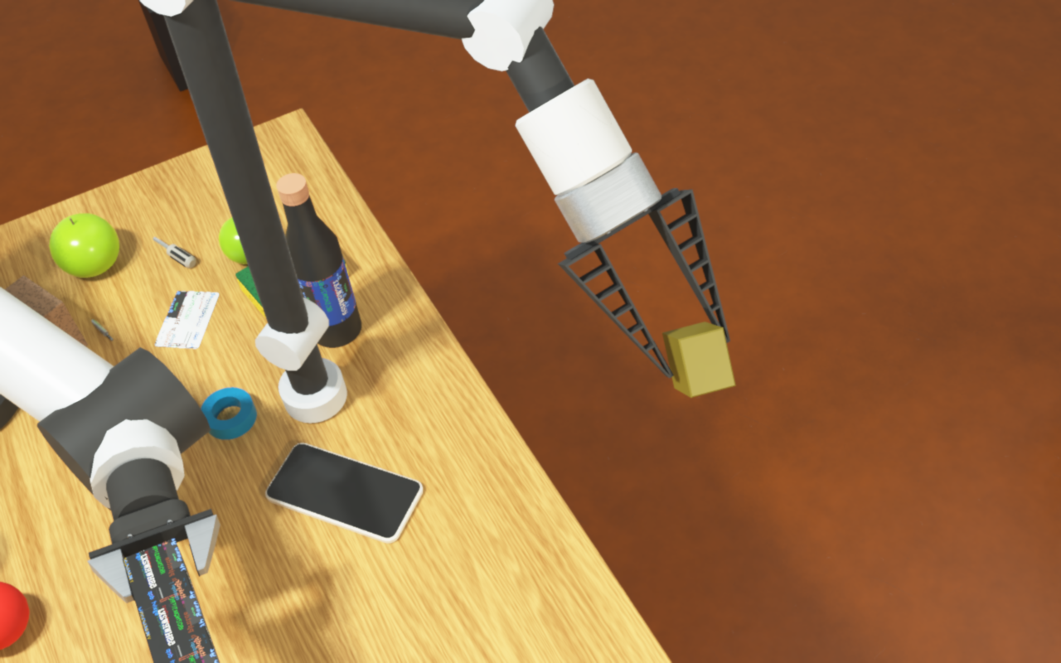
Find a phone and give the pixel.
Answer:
[345,492]

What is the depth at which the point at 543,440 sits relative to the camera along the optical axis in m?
2.136

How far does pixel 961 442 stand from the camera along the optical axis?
207.1cm

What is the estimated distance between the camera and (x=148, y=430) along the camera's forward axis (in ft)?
3.393

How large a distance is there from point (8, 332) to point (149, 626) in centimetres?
33.7

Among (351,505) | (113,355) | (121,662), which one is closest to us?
(121,662)

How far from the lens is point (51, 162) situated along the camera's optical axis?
2.733 meters

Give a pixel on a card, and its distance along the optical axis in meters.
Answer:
(186,319), 1.361 meters

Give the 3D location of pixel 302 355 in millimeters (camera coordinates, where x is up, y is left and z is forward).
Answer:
(-24, 231, 1163)

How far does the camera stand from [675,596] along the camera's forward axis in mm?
1920

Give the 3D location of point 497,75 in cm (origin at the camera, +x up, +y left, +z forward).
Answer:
(63.1, 8.1, 282.6)

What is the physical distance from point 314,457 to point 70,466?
9.67 inches

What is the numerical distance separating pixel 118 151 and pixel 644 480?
154.0 cm

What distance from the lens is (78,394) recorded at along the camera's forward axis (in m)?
1.050

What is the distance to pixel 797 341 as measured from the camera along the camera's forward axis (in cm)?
224.3

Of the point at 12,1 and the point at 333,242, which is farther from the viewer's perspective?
the point at 12,1

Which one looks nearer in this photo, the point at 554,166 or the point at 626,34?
the point at 554,166

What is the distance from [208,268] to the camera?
55.65 inches

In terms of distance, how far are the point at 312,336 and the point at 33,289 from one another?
36.8 centimetres
